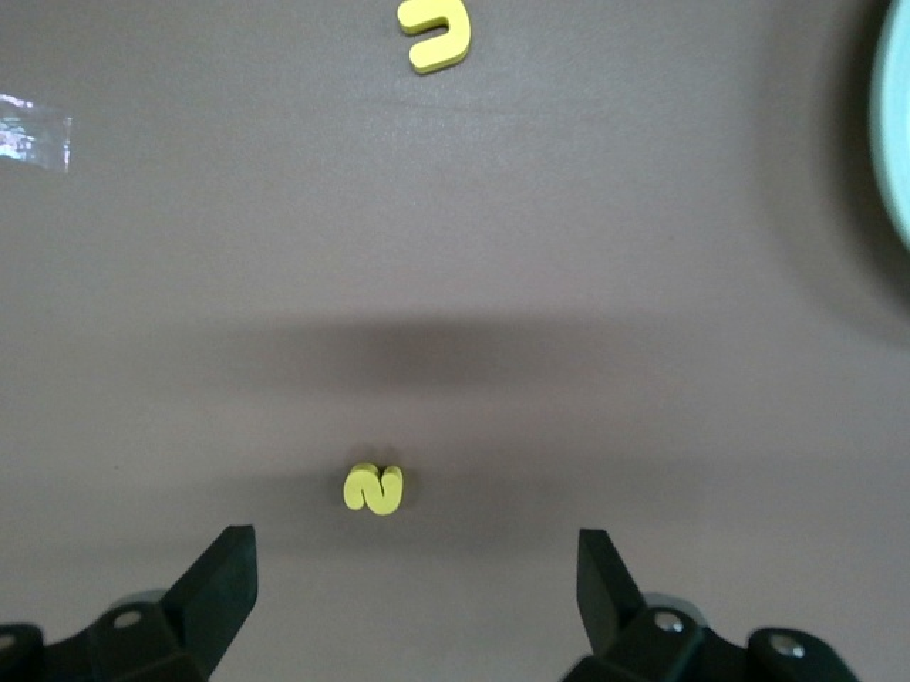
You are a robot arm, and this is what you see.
**Question:** The blue plate located at (889, 78) is on the left or the right of the end effector? Reply in plain English.
**Answer:** From the hand's current position, the blue plate located at (889, 78) is to the right.

**Question:** Determine the axial distance between the fingertips and the blue plate located at (889, 78). Reply in plain English.
**Answer:** Projected onto the approach axis, the distance from the fingertips to the blue plate located at (889, 78) comes to 3.4 cm.

